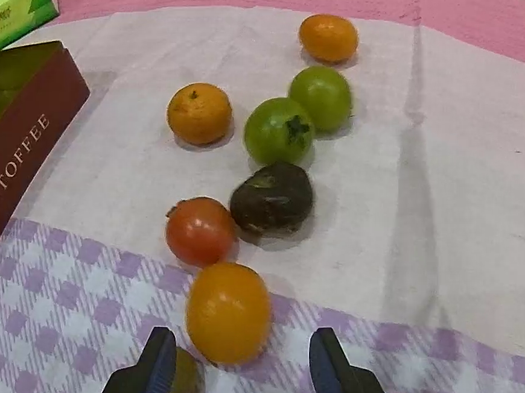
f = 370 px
Suppose the picture is reflected across a vertical line. Would the green tissue pack then sit to the right or left of the tomato @ <201, 230>?
right
Which way, right or left in the camera's view, would the green tissue pack move if kicked on the side turned away from the dark fruit @ <275, 200>?
right
Which would a tape measure from the camera show a bigger reading for, the green tissue pack or the tomato @ <201, 230>?
the green tissue pack
Would an on-camera flash light the tomato @ <201, 230> less strongly than the green tissue pack?
no
Which side of the photo, bottom or top, should a crop start from so that the tomato @ <201, 230> disappears before the green tissue pack?
bottom
